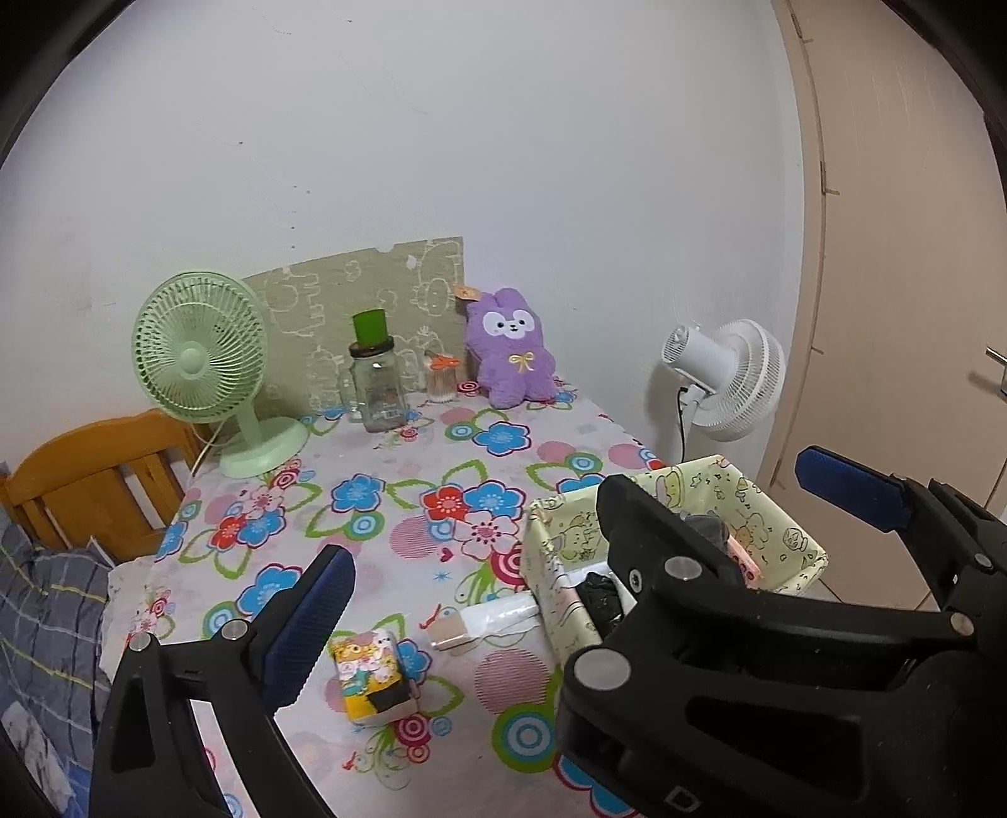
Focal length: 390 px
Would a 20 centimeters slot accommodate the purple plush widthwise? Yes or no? yes
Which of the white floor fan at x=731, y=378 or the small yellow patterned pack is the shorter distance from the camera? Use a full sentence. When the white floor fan at x=731, y=378 and the small yellow patterned pack are compared by distance to the camera, the closer is the small yellow patterned pack.
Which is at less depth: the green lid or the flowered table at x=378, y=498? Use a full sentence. Of the two, the green lid and the flowered table, the one nearest the camera is the flowered table.
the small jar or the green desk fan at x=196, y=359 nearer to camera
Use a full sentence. Comparing the small jar and the green desk fan at x=196, y=359, the smaller distance from the camera belongs to the green desk fan.
